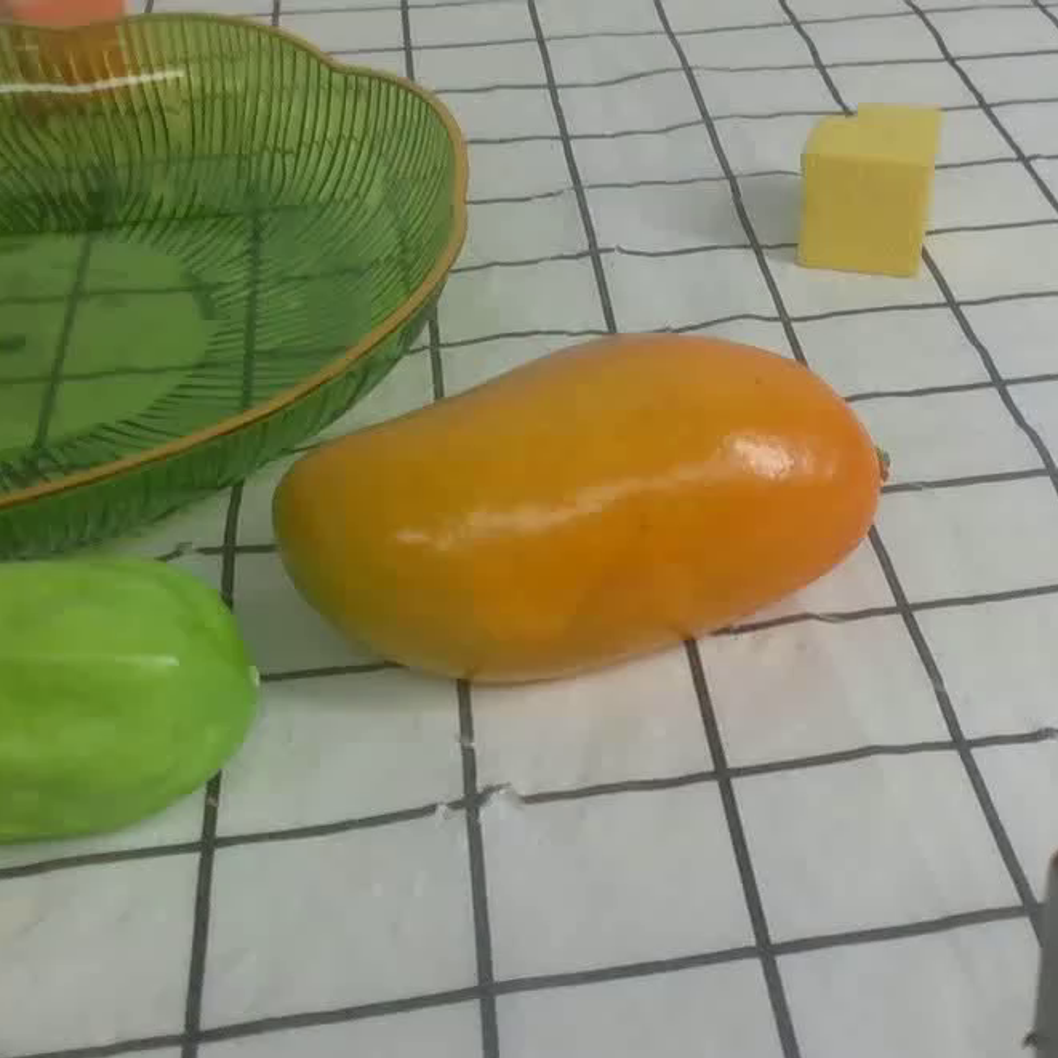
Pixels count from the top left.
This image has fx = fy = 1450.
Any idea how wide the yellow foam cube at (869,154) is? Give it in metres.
Probably around 0.036 m.

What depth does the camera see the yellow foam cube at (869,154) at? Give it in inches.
I'd estimate 15.8 in.

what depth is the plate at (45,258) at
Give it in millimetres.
Estimated at 427 mm.

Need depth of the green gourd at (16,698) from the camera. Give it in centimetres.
The depth is 24.0 cm.

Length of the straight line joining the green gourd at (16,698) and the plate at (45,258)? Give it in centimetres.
Looks like 23.3 cm.

